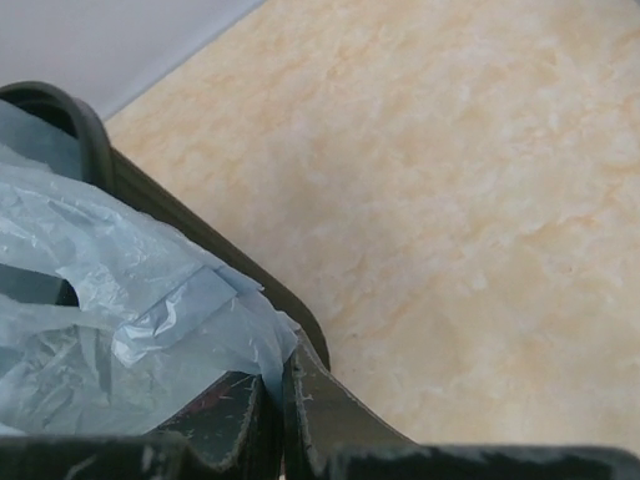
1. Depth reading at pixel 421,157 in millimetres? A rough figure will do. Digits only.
479
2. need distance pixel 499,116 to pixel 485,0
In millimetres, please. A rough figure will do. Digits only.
134
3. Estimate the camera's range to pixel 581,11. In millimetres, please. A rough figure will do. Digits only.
463
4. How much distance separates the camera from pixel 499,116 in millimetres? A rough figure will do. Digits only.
459
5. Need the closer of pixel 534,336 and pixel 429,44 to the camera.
pixel 534,336
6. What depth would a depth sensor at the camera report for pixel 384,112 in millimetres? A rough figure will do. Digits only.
518
